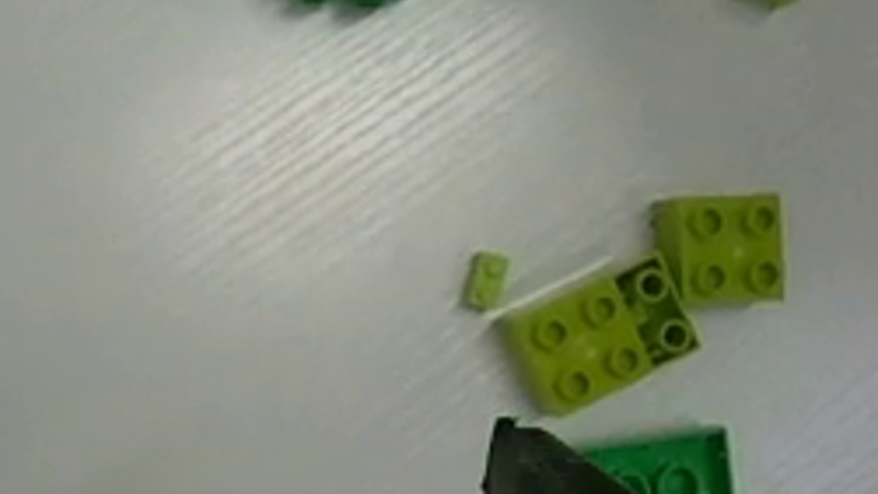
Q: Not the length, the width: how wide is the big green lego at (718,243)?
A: 3.5 cm
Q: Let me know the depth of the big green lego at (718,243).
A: 39.6 cm
